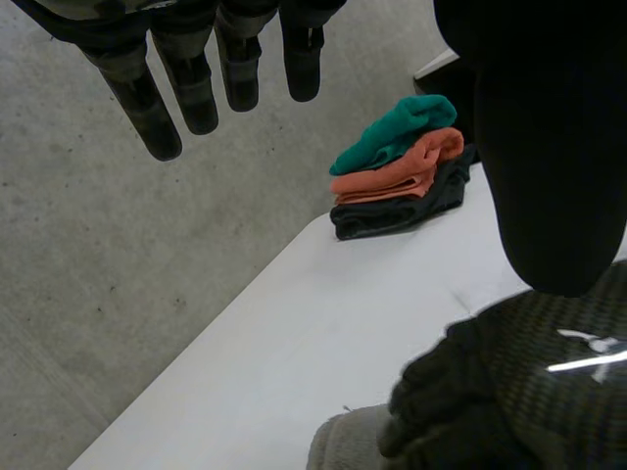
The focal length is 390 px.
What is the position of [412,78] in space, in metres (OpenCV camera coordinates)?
(0.429, -0.696, 1.669)

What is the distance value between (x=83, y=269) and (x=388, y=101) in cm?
121.9

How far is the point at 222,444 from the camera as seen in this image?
1.335 ft

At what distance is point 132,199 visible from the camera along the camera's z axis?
0.690 meters

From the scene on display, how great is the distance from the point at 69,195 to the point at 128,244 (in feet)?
0.395

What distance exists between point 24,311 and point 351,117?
1.021 meters

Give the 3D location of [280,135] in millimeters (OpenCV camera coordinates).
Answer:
(-88, -268, 1001)

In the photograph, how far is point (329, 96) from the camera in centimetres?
119.1

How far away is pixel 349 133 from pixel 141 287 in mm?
814

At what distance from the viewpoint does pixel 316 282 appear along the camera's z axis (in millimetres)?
649

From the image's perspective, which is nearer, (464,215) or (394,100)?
(464,215)

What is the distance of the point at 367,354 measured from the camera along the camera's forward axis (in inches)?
16.26

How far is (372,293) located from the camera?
52.1 centimetres

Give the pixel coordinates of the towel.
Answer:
(343,446)

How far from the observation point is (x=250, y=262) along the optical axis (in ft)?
2.805

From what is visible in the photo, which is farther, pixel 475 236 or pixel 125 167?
pixel 125 167

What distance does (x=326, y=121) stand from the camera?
3.791 ft
